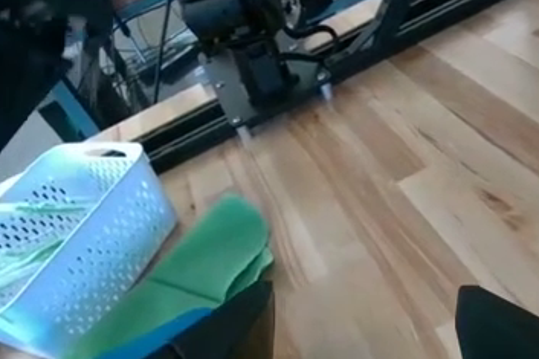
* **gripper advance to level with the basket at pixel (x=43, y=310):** 0.23 m
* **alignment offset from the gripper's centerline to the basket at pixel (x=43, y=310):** 0.22 m left; 0.13 m down
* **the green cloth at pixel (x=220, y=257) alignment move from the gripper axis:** 0.10 m left; 0.11 m down
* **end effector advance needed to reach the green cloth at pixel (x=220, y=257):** 0.29 m
